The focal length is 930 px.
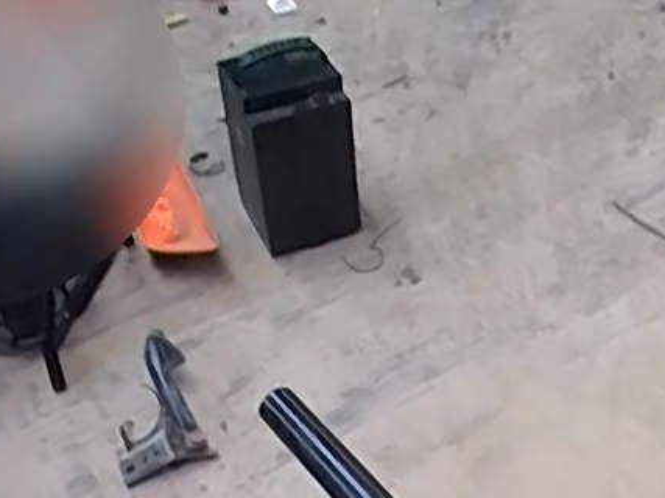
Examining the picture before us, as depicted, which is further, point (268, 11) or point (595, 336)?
point (268, 11)

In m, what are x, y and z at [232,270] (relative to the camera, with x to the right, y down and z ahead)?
(-0.156, 0.033, 1.456)

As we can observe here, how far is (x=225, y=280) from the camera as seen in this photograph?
1428 mm

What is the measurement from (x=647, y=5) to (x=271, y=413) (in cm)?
195.6

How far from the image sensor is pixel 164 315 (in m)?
1.38

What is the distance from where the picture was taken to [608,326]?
4.359 ft

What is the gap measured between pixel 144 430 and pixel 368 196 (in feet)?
1.92

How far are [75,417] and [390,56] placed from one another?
1.27 metres

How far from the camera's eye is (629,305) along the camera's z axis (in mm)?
1365

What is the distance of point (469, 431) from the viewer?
1188 mm

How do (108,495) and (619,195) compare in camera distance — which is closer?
(108,495)

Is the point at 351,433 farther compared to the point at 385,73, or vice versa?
the point at 385,73

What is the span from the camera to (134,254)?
4.715 feet

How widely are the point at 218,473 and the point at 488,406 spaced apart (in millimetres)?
357

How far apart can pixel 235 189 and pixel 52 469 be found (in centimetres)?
56.9

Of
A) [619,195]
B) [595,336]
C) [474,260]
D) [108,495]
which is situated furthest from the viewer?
[619,195]

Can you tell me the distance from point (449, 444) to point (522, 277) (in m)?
0.34

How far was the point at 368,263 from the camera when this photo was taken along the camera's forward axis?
1451 millimetres

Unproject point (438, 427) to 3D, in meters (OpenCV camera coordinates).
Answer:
(0.136, 0.228, 1.192)

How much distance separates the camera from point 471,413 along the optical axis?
1.20 meters

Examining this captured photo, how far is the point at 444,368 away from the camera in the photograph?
127.3 cm

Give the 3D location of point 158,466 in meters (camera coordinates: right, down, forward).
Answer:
(-0.212, 0.264, 1.129)

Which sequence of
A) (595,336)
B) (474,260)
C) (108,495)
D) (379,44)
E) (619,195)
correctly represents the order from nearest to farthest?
(108,495) → (595,336) → (474,260) → (619,195) → (379,44)
